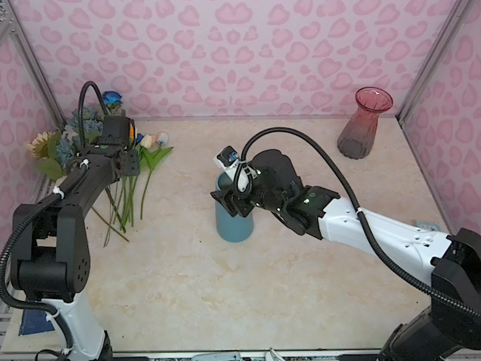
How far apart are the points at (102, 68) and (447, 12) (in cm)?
99.5
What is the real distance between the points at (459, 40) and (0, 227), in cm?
134.3
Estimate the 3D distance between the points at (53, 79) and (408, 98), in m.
1.164
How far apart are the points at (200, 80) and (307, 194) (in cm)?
62.8
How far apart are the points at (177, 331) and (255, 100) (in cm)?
73.4
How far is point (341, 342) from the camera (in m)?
0.796
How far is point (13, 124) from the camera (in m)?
1.004
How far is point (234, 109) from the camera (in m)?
1.238
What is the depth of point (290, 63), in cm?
110.2
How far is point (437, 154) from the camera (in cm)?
110.9
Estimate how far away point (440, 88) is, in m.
1.080
